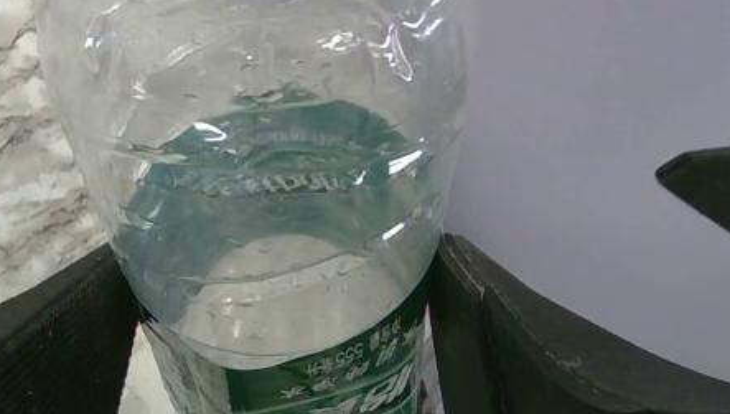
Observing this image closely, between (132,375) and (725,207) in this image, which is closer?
(725,207)

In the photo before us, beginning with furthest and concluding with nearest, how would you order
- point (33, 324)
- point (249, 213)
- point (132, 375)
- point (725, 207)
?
1. point (132, 375)
2. point (725, 207)
3. point (249, 213)
4. point (33, 324)

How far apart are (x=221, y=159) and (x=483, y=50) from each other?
0.710m

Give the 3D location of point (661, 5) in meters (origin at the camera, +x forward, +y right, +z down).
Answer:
(0.710, 0.291, -0.199)

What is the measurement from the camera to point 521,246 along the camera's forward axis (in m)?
0.841

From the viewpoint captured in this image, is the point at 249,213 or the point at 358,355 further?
the point at 358,355

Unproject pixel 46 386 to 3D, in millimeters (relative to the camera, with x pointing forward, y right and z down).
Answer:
(95, -43, 24)

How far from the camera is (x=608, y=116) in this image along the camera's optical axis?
0.760 m

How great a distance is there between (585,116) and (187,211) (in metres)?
0.710

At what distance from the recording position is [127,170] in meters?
0.115

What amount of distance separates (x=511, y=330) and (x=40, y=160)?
0.325m

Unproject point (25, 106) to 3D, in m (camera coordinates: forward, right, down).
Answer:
(0.353, -0.175, -0.052)

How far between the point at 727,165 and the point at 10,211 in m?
0.308

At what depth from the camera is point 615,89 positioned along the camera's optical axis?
29.49 inches

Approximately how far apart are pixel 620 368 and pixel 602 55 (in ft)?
2.354

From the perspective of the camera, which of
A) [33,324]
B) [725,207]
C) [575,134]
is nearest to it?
[33,324]

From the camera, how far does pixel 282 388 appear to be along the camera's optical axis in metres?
0.138

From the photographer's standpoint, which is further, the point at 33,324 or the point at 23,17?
the point at 23,17

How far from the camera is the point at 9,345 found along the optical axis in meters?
0.085

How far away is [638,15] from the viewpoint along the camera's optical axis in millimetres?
720

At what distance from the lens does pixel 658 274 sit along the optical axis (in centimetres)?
79.1

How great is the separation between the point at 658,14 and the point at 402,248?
0.677 m

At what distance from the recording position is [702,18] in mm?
700
